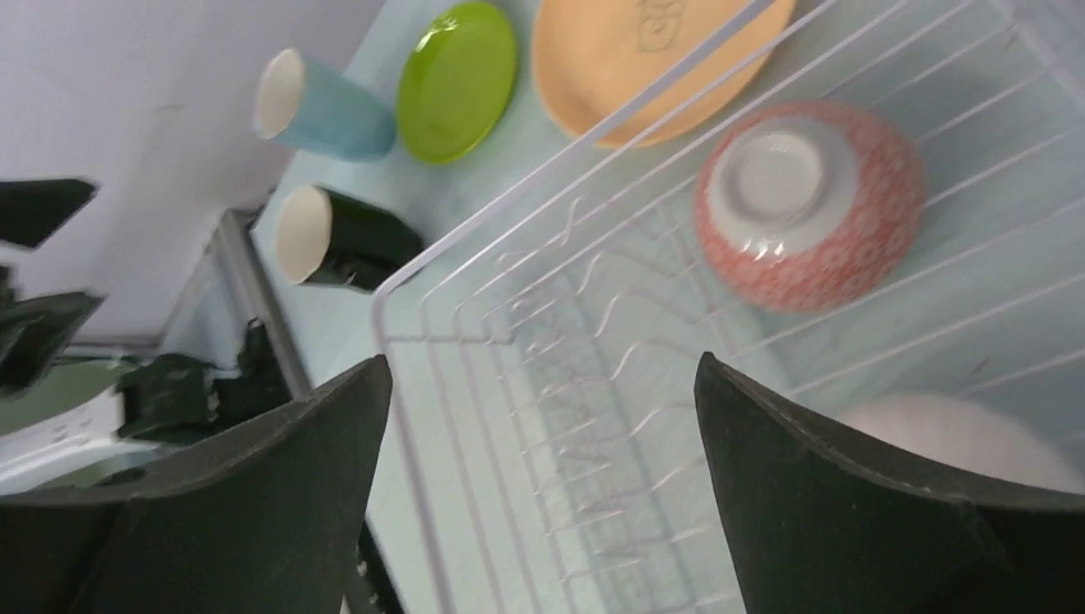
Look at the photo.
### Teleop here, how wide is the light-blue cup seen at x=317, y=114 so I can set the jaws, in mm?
about 74 mm

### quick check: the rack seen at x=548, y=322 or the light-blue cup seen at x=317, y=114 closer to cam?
the rack

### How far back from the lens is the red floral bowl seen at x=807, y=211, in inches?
about 10.0 in

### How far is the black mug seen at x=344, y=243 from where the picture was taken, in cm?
about 43.8 cm

